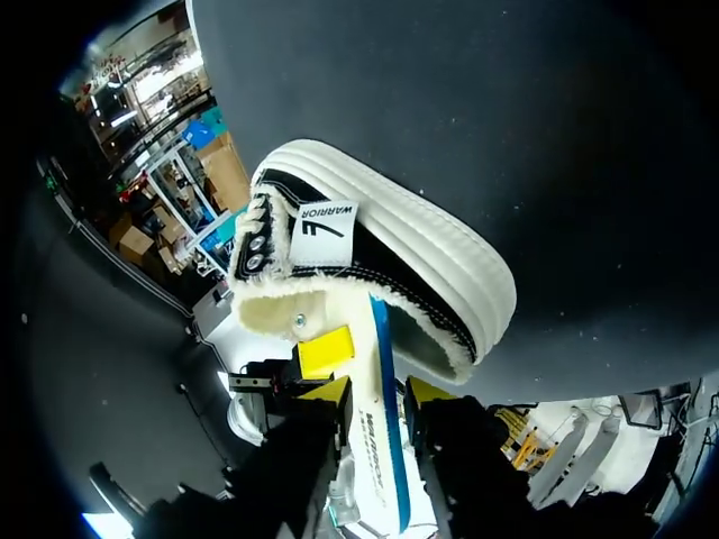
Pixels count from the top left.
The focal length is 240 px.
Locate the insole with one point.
x=379, y=450
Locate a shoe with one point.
x=382, y=254
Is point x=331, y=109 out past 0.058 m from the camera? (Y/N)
Y
